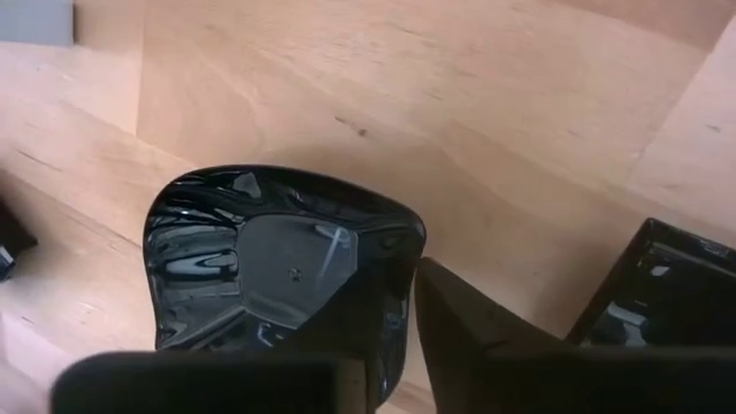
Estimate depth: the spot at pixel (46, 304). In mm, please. 187 mm
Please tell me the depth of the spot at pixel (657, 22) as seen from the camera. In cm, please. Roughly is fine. 8 cm
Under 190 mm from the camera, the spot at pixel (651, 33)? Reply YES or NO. YES
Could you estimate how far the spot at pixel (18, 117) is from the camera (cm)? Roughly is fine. 15 cm
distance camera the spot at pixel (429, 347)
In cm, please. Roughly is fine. 9 cm
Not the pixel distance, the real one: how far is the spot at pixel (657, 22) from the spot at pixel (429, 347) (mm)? 88 mm
